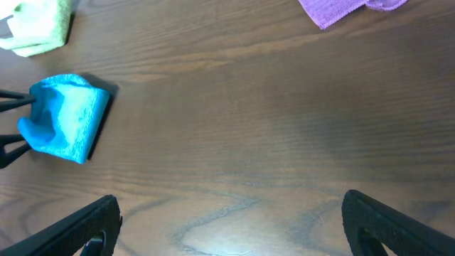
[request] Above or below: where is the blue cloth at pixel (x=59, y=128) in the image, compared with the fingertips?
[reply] Above
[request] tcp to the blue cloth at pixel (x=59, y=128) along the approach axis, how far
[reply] 26.6 cm
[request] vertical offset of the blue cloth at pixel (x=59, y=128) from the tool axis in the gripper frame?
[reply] 8.6 cm down
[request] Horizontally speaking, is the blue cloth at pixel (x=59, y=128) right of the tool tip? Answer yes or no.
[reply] No
